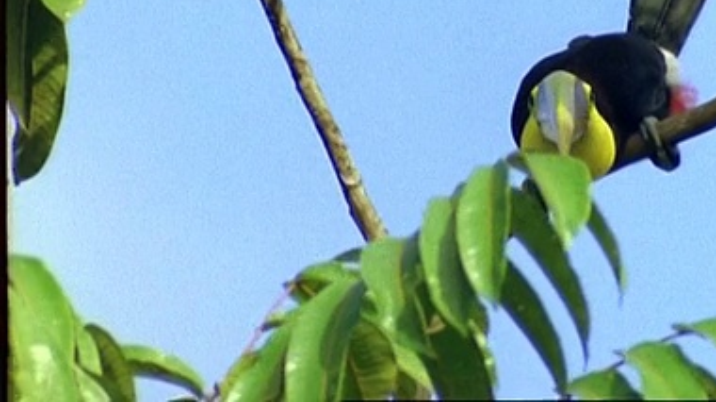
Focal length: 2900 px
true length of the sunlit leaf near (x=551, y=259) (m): 0.13
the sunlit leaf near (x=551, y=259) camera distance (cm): 210
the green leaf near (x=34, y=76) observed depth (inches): 106
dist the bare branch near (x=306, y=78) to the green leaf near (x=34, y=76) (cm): 31
